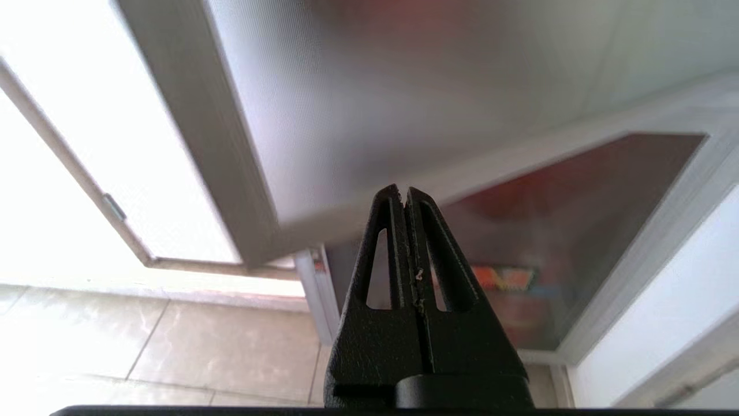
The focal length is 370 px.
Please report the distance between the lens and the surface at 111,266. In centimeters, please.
129.5 centimeters
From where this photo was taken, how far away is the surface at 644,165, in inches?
20.6 inches
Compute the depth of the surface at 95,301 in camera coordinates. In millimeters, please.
1391 millimeters
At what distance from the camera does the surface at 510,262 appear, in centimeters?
71.0 centimeters
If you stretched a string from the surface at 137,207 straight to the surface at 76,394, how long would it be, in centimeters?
63.7 centimeters
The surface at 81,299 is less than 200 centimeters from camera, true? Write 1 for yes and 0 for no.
1
